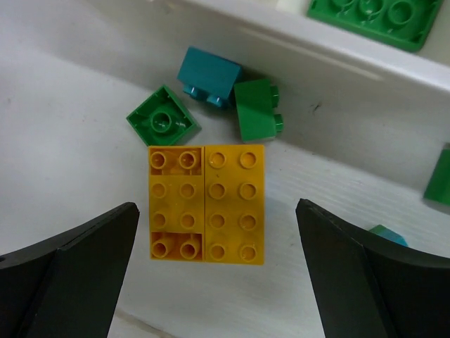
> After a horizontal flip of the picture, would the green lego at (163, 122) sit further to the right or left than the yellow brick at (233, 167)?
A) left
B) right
B) right
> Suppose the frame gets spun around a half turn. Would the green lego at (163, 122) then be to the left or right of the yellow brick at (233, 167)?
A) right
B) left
A) right
